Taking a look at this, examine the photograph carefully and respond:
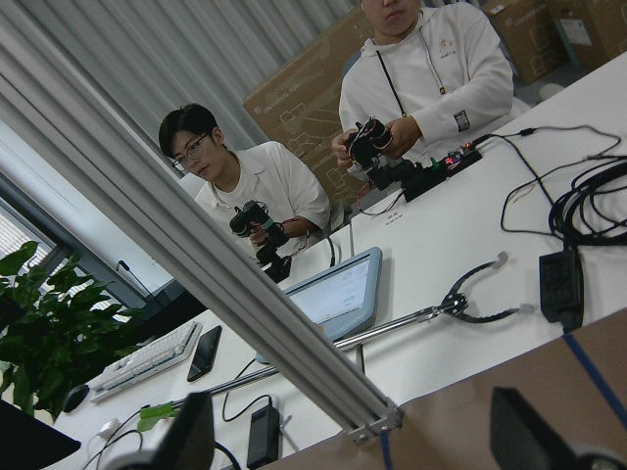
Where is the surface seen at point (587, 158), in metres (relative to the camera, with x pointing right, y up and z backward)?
(0.478, 0.136, -0.800)

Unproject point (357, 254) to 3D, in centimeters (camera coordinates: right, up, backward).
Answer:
(9.7, -4.4, -105.9)

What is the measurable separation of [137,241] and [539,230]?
24.62 inches

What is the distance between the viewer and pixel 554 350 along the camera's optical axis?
0.491 metres

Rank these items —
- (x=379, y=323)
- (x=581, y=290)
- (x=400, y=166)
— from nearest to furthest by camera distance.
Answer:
(x=581, y=290)
(x=379, y=323)
(x=400, y=166)

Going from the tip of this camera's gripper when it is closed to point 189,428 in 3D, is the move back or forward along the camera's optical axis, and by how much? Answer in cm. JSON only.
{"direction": "back", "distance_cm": 3.9}

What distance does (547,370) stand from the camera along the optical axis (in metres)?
0.479

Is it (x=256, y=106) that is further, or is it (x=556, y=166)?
(x=256, y=106)

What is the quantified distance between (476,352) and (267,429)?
36.6 centimetres

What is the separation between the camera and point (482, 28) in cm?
129.8

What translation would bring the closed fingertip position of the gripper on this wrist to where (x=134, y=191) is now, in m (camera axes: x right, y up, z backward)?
(-0.167, 0.095, -0.230)

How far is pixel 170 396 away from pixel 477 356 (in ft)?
2.548

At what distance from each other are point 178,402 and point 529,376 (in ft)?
2.275

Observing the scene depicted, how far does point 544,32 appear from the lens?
8.358ft

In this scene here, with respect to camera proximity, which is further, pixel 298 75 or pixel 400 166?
pixel 298 75

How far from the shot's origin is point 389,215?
1092mm

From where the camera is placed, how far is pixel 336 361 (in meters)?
0.497

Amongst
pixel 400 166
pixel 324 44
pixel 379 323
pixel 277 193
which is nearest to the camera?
pixel 379 323

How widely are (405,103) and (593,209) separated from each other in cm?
78.2

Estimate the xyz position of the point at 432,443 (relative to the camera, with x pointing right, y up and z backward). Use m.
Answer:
(0.129, -0.229, -0.501)

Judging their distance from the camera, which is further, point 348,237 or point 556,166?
point 348,237

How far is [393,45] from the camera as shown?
1361 mm

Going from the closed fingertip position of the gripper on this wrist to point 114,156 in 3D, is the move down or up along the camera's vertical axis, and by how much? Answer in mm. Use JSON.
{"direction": "up", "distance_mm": 123}

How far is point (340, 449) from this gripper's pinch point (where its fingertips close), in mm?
462

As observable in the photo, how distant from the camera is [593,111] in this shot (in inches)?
35.23

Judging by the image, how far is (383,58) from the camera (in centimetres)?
138.5

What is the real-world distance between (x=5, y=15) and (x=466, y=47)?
4.067 feet
